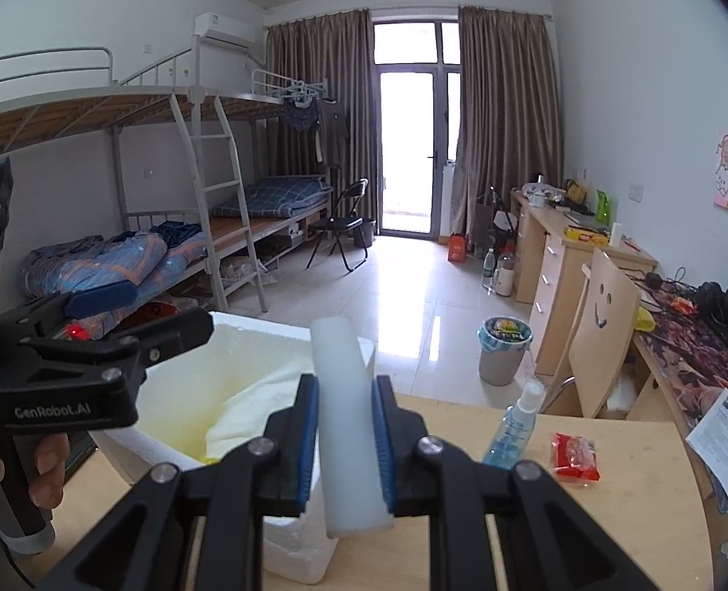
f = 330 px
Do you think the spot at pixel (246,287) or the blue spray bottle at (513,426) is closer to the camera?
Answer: the blue spray bottle at (513,426)
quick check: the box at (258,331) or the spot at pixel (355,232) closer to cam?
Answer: the box at (258,331)
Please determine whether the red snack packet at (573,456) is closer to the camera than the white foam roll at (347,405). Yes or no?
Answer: no
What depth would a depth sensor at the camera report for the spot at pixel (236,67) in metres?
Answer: approx. 2.76 meters
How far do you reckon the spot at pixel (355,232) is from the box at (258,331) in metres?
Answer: approx. 2.98 meters
